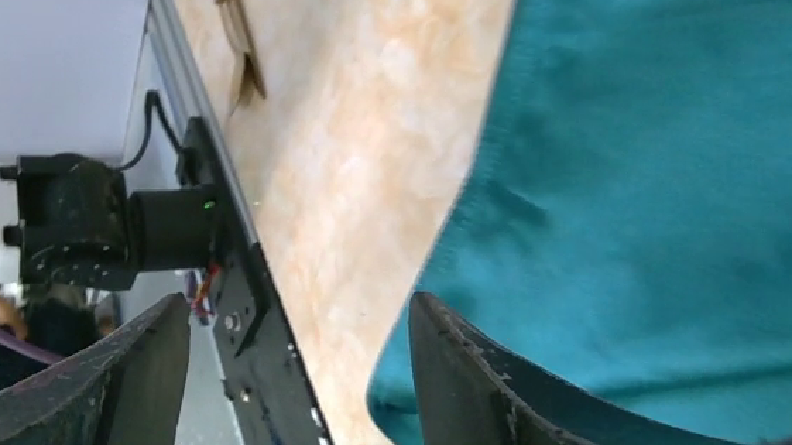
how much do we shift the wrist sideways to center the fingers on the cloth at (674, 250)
right: 101mm

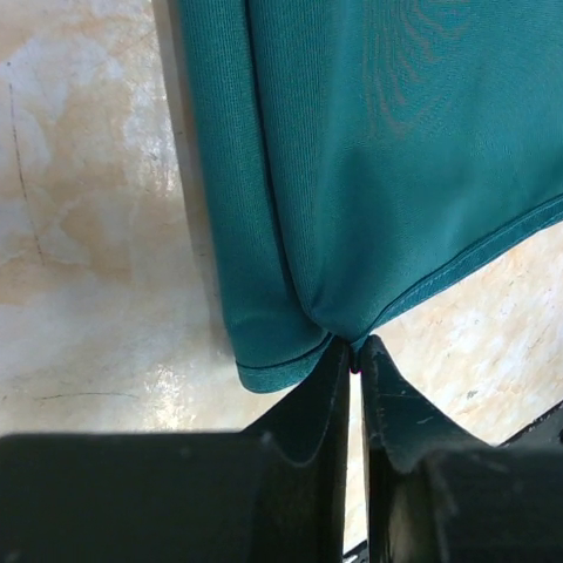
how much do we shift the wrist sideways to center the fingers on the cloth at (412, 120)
right: 17mm

